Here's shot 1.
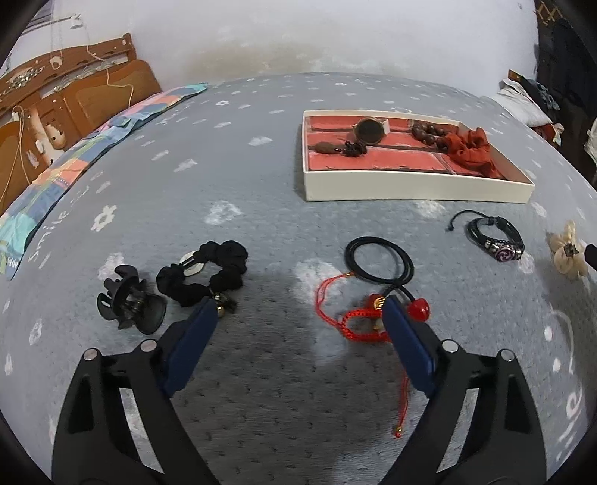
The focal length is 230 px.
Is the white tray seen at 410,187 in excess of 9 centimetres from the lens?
Yep
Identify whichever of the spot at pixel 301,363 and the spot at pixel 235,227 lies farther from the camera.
The spot at pixel 235,227
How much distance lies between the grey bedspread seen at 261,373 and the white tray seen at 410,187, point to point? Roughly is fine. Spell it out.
Twenty-one centimetres
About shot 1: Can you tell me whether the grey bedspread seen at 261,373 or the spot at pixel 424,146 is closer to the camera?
The grey bedspread seen at 261,373
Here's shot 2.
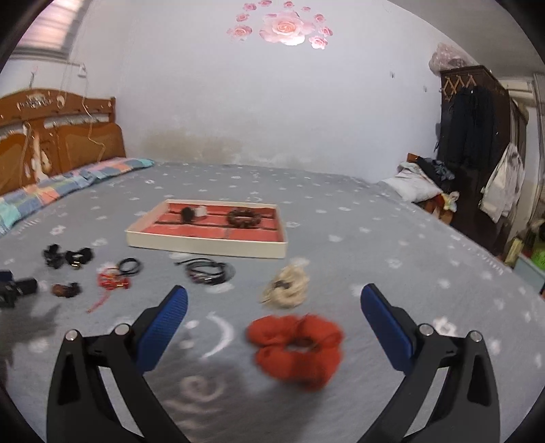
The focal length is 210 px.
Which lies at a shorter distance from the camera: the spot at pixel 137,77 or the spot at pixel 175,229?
The spot at pixel 175,229
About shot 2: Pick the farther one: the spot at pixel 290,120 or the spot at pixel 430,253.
The spot at pixel 290,120
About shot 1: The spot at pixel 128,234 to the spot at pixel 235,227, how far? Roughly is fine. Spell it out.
Fourteen centimetres
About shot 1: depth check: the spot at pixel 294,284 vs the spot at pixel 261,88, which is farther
The spot at pixel 261,88
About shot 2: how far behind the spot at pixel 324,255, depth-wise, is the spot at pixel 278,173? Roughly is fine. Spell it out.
Ninety-three centimetres
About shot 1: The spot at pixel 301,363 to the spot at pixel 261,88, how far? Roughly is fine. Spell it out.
Ninety-six centimetres
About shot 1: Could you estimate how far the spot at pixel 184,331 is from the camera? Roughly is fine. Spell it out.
Eight centimetres
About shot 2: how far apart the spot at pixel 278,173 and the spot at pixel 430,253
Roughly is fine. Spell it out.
One hundred six centimetres
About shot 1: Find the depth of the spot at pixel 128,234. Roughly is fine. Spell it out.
Twenty-two centimetres
